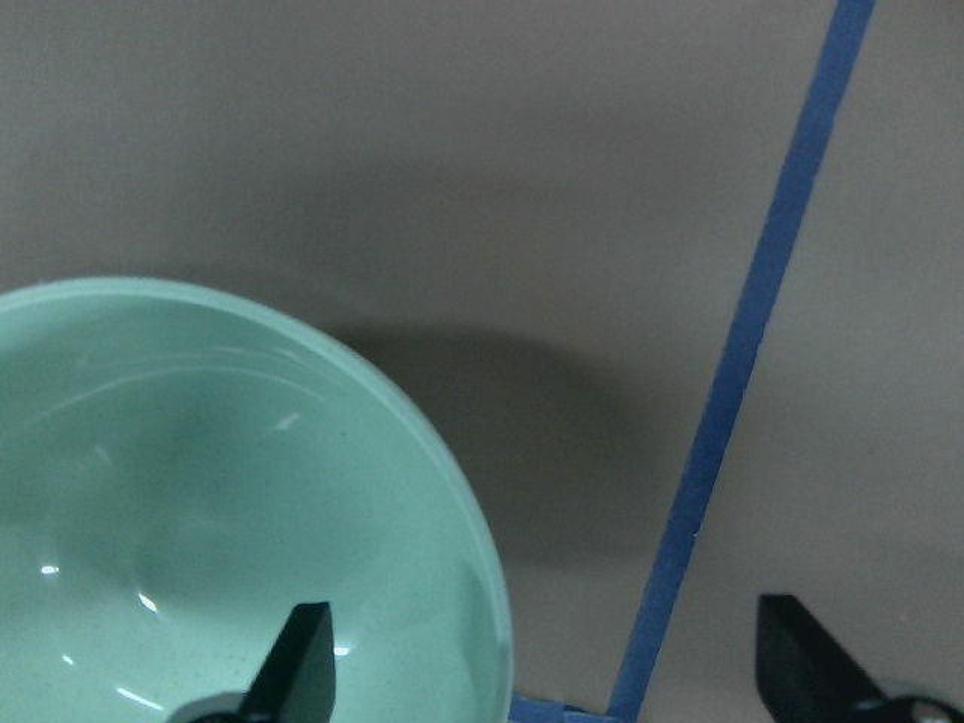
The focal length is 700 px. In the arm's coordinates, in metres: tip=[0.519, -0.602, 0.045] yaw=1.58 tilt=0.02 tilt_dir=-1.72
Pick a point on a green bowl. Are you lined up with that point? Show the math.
Green bowl: at (213, 470)
Going straight down, the gripper lands at: (533, 544)
Error right in the picture: about -0.088 m
Error up in the picture: about 0.027 m
Picture right, in the arm's axes = (cos(yaw), sin(yaw)) = (cos(1.58), sin(1.58)) = (-0.009, 1.000)
Picture up, in the arm's axes = (-sin(yaw), cos(yaw)) = (-1.000, -0.009)
Move = error right * picture right + error up * picture up = -0.088 * (-0.009, 1.000) + 0.027 * (-1.000, -0.009) = (-0.026, -0.088) m
Target = tip + move = (0.519, -0.602) + (-0.026, -0.088) = (0.493, -0.690) m
Length of the move = sqrt((-0.026)^2 + (-0.088)^2) = 0.092 m
Lined up (within 0.02 m)? 0.092 >= 0.02, so no
